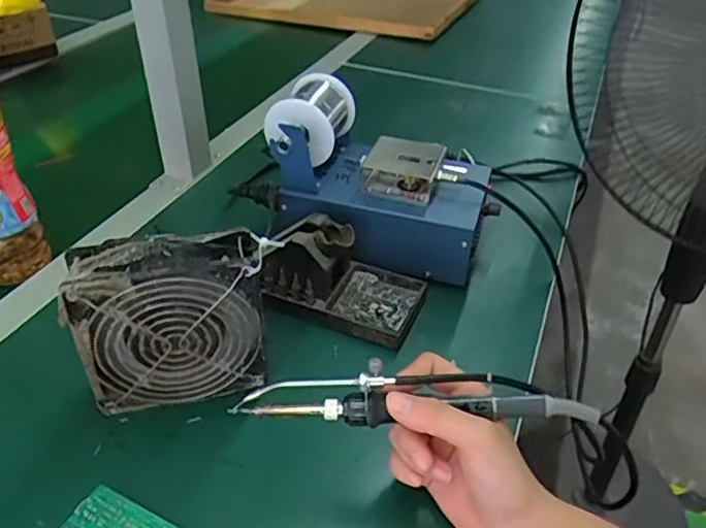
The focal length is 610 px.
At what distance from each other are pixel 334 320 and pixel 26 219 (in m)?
0.286

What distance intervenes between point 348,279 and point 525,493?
0.259 meters

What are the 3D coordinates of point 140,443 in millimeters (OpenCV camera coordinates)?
(-148, 125, 424)

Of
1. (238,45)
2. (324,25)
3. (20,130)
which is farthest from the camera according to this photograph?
(238,45)

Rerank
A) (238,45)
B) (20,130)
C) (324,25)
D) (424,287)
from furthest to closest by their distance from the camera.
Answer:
(238,45), (324,25), (20,130), (424,287)

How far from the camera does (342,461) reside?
431mm

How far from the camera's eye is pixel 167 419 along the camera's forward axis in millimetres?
431

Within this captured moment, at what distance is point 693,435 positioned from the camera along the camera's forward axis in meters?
1.351

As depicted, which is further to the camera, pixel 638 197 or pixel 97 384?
pixel 638 197

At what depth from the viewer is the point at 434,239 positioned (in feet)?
1.728

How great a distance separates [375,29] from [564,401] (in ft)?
2.984

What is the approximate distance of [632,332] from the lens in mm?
1601

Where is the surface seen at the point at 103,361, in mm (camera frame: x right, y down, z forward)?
(-164, 64, 401)

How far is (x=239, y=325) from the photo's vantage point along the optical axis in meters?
0.414

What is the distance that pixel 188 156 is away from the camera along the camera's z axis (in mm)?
672

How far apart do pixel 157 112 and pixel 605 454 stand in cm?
94.0

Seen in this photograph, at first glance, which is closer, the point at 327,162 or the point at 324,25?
the point at 327,162

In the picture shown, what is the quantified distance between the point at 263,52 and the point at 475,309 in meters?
0.892

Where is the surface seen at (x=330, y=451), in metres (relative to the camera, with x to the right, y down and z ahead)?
(-0.016, 0.133, 0.432)

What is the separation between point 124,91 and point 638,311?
1.385 m

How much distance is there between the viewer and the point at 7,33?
2.970ft

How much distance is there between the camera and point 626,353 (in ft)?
5.185
